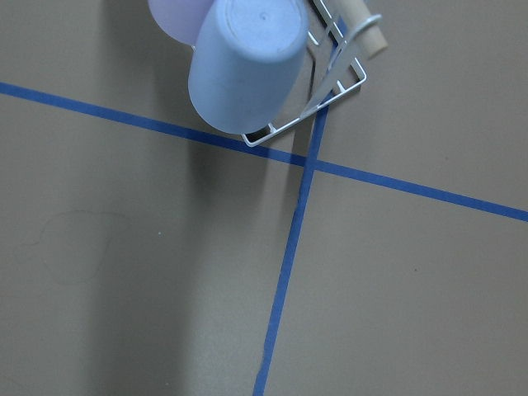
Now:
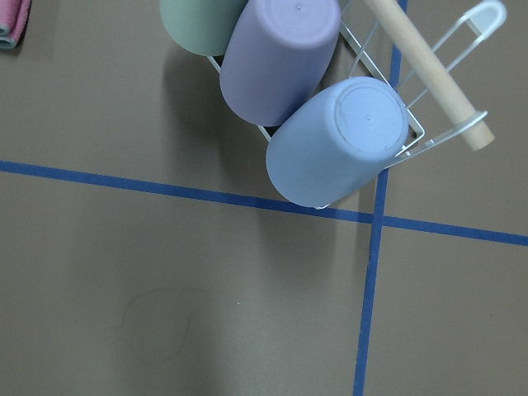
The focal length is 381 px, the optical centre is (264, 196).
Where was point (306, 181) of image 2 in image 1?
[212, 93]
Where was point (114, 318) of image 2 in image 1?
[31, 235]
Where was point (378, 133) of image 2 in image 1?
[272, 33]
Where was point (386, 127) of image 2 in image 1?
[282, 29]
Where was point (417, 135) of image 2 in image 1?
[360, 80]
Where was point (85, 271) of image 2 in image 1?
[5, 186]
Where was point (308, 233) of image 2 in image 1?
[237, 170]
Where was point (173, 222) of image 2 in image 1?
[100, 145]
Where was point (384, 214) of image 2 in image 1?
[318, 158]
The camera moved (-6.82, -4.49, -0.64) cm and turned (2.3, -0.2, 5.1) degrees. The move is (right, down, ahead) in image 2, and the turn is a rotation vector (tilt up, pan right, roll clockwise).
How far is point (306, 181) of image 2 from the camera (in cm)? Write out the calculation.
In image 1: (212, 93)
Lens distortion: small
Corrected for the turn = (212, 93) rotated by (-2.3, 0.2, -5.1) degrees = (206, 114)
Shift in x = 206 - 306 = -100 px
Pixels from centre = 206 - 264 = -58 px
Depth = (focal length * move right - pixels from centre * move ahead) / shift = (381 * (-6.82) - (-58) * (-0.64)) / (-100) = (-2598.42 - 37.12) / (-100) = -2635.54 / (-100) = 26.4 cm
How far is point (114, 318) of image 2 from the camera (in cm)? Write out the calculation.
In image 1: (31, 235)
Lens distortion: small
Corrected for the turn = (31, 235) rotated by (-2.3, 0.2, -5.1) degrees = (37, 271)
Shift in x = 37 - 114 = -77 px
Pixels from centre = 37 - 264 = -227 px
Depth = (focal length * move right - pixels from centre * move ahead) / shift = (381 * (-6.82) - (-227) * (-0.64)) / (-77) = (-2598.42 - 145.28) / (-77) = -2743.7 / (-77) = 35.6 cm
